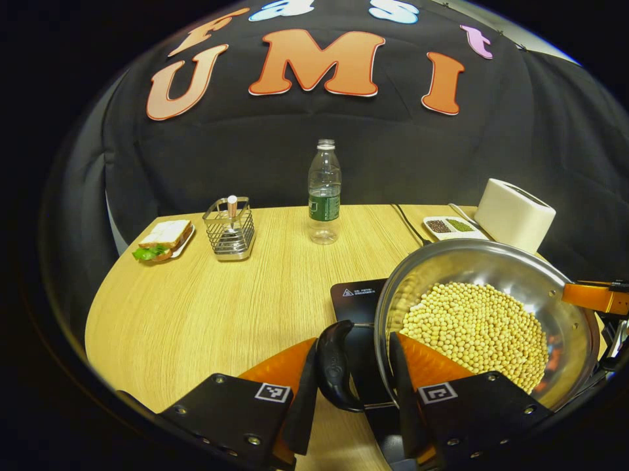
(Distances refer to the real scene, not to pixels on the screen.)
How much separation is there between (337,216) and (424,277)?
268mm

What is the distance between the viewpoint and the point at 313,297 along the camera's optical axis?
316mm

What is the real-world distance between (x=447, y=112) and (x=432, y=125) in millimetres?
91

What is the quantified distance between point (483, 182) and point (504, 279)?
0.72 m

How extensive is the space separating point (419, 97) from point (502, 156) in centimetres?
47.5

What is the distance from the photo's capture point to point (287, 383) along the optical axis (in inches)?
2.94

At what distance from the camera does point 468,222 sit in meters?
0.50

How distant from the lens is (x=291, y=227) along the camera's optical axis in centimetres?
50.8

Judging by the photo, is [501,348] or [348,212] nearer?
[501,348]

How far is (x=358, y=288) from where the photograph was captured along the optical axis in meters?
0.25

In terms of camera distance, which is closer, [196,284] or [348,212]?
[196,284]

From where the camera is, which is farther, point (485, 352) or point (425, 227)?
point (425, 227)

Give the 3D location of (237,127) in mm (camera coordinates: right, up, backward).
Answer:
(-250, 364, -529)

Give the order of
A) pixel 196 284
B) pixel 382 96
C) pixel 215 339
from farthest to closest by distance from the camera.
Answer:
pixel 382 96, pixel 196 284, pixel 215 339

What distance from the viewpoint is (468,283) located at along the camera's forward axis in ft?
0.67

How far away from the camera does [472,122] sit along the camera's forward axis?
48.6cm

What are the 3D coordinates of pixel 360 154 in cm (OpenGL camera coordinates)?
(13.4, 28.7, -59.5)

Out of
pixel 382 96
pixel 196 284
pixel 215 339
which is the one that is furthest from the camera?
pixel 382 96

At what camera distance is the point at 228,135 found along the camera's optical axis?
540mm

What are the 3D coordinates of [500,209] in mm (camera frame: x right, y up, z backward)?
(473, 83, -377)

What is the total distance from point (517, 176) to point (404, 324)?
3.320 feet

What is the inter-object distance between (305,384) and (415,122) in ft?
2.42

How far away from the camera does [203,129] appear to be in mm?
516
